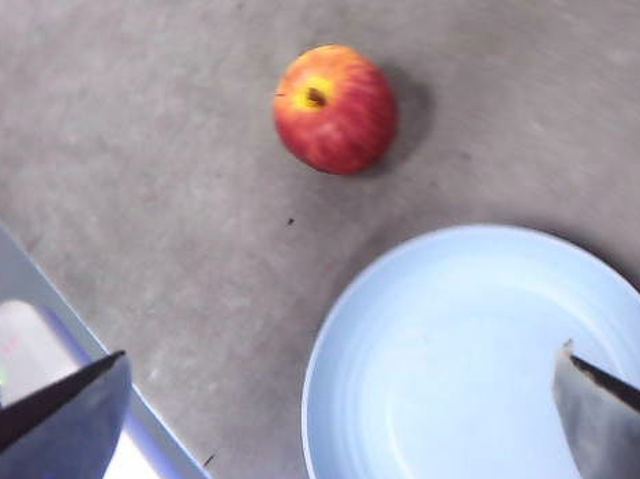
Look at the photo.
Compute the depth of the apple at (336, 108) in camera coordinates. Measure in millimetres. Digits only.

346

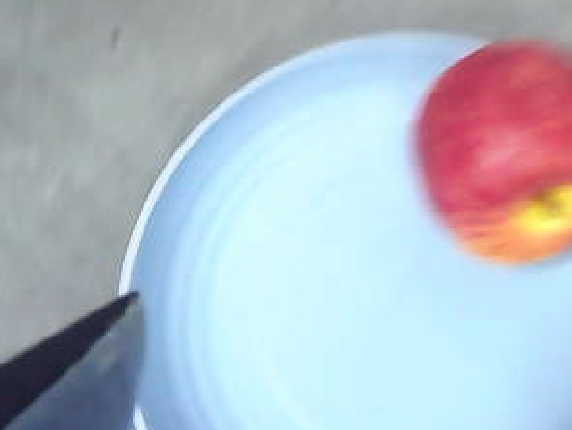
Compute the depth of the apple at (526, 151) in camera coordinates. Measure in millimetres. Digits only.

252

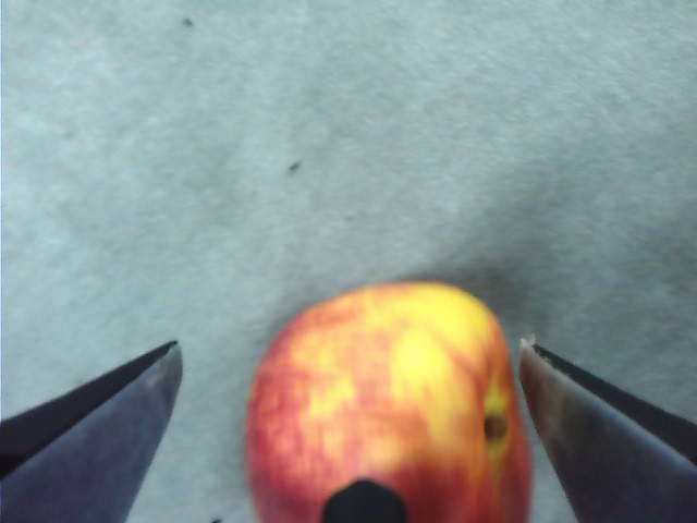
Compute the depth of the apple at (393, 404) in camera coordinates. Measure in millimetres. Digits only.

96

